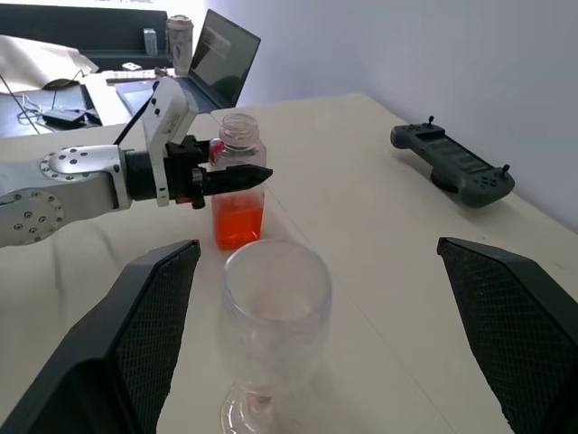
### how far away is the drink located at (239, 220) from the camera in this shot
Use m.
0.402 meters

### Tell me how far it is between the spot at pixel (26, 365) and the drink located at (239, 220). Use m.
0.232 meters

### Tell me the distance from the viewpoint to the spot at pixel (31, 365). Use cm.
29.7 centimeters

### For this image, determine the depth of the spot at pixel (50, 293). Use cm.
35.0 centimeters

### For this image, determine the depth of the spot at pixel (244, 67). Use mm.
965 millimeters

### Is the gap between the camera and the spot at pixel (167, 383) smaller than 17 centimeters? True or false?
true

